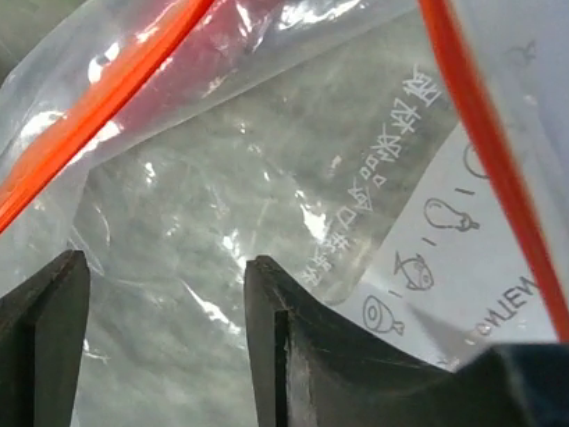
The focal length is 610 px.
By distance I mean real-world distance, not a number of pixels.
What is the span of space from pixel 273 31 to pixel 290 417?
4.10 inches

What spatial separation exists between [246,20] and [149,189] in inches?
2.96

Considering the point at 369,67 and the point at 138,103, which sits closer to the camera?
the point at 369,67

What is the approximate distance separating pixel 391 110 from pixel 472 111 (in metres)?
0.02

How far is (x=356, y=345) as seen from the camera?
91 millimetres

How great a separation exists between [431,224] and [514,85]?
0.127 ft

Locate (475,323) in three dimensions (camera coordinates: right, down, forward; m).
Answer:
(0.046, 0.027, 0.157)

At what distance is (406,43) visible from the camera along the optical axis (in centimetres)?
14.9

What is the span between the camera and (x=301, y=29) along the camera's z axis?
0.16 meters

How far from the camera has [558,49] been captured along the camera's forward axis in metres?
0.13

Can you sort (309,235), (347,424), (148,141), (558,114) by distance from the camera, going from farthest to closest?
(148,141), (309,235), (558,114), (347,424)

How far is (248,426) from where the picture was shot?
0.697 ft

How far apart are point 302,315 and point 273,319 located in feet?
0.04

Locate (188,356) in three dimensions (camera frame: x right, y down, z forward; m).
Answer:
(-0.036, 0.053, 0.222)

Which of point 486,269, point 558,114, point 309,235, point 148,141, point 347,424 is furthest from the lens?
point 148,141

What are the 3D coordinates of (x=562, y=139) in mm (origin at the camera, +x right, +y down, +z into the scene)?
(56, -15, 133)

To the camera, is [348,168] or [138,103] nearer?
[348,168]

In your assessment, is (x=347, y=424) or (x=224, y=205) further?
(x=224, y=205)

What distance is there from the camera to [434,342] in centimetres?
16.4

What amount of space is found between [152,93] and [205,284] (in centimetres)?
6.7

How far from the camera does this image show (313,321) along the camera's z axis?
0.10m

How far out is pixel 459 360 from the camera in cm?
16.1

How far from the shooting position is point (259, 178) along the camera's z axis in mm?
183
